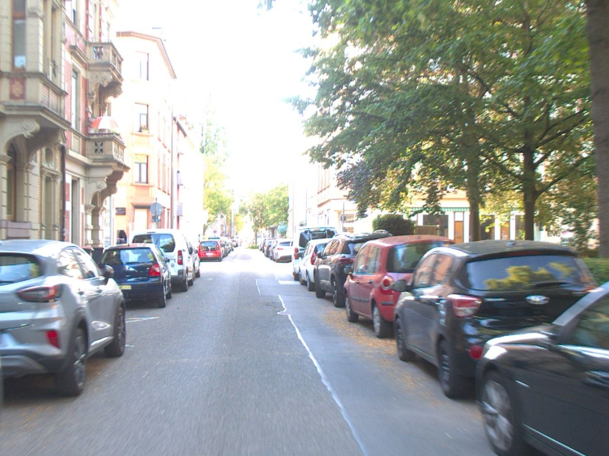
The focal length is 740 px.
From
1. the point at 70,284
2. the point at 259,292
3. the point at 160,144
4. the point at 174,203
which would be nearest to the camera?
the point at 70,284

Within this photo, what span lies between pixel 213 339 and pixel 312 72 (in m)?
15.2

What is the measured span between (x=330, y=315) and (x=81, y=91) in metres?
16.1

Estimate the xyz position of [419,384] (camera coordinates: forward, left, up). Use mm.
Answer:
(8130, -1250, -1629)

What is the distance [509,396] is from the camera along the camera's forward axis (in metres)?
5.49

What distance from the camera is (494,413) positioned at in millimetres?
5773

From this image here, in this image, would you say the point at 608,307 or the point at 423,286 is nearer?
the point at 608,307

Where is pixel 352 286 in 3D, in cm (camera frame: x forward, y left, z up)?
(1454, -93, -110)

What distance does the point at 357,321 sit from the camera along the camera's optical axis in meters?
14.6

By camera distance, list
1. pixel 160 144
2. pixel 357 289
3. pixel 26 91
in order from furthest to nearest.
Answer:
pixel 160 144 > pixel 26 91 > pixel 357 289

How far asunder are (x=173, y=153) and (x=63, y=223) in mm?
40660

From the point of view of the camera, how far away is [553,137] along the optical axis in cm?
2291

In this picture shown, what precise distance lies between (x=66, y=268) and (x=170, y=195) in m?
53.4

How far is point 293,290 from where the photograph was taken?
22120 mm

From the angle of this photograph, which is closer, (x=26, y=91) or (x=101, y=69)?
(x=26, y=91)

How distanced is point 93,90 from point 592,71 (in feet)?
62.7

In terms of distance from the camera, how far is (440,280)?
8.39 meters

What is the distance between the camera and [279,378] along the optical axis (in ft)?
26.9

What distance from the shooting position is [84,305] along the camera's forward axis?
7.30m

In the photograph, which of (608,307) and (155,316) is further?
(155,316)

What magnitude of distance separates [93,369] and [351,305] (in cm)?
712

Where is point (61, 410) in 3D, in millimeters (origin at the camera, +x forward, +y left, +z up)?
(6678, 2231, -1606)

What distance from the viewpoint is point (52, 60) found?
773 inches
